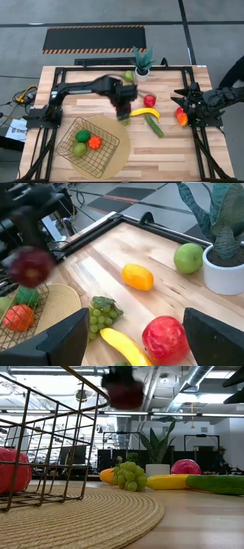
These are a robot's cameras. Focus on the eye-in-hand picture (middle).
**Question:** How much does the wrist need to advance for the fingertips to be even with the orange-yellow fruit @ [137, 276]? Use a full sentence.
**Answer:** Along the gripper's pointing direction, the orange-yellow fruit @ [137, 276] lies ahead of the fingertips by 13.1 inches.

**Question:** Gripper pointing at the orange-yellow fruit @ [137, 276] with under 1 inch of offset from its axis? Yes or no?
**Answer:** No.

